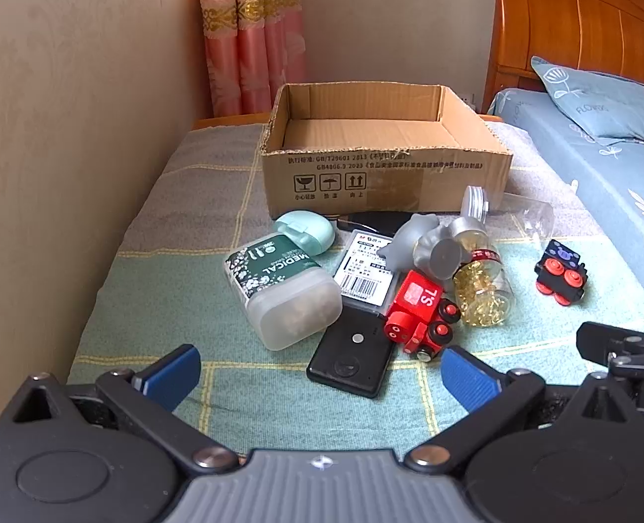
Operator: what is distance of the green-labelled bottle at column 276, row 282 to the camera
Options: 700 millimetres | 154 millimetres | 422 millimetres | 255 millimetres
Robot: 255 millimetres
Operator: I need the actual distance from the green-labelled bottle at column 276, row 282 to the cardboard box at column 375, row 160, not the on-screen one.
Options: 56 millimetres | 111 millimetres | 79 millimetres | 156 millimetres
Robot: 156 millimetres
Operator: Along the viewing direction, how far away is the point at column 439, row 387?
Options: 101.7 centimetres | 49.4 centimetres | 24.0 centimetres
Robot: 24.0 centimetres
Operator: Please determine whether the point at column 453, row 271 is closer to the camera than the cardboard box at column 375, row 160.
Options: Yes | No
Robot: Yes
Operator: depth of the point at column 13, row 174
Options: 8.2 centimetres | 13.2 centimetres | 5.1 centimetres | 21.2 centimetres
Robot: 21.2 centimetres
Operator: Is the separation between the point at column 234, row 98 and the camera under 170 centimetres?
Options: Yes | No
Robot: Yes
